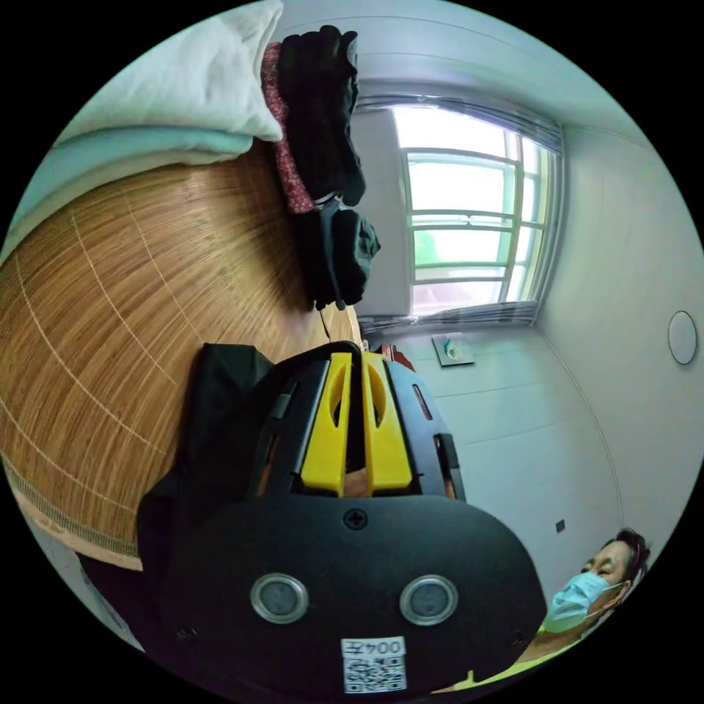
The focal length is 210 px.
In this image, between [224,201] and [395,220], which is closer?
[224,201]

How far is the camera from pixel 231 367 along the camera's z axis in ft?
0.85

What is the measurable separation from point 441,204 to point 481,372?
2.12m

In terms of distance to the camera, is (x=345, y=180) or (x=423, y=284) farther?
(x=423, y=284)

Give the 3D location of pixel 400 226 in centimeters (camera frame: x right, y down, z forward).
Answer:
(52.6, -151.6, 206.8)

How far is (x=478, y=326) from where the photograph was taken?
2.86 m

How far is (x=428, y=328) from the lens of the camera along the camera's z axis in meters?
2.95

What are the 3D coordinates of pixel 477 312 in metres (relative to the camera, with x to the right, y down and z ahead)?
(1.828, -0.674, 2.709)

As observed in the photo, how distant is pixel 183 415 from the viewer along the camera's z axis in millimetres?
188

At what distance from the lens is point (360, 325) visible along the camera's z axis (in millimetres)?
2847

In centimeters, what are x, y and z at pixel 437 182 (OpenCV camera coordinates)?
(93.8, -197.3, 172.0)

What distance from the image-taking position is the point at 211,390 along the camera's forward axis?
22.0 cm

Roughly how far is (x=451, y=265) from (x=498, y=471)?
2518 mm

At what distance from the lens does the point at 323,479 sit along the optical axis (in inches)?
2.39

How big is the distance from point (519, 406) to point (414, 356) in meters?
1.51

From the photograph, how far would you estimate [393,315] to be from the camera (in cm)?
291.2

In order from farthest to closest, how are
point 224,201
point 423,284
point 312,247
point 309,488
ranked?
point 423,284
point 312,247
point 224,201
point 309,488

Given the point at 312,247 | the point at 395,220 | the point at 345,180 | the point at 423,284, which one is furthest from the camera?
the point at 423,284

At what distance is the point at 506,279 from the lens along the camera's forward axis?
245.9 cm

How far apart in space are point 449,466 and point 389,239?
8.447ft

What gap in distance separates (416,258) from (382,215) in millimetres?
726

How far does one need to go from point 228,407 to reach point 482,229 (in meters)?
3.04

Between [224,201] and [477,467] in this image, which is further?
[477,467]
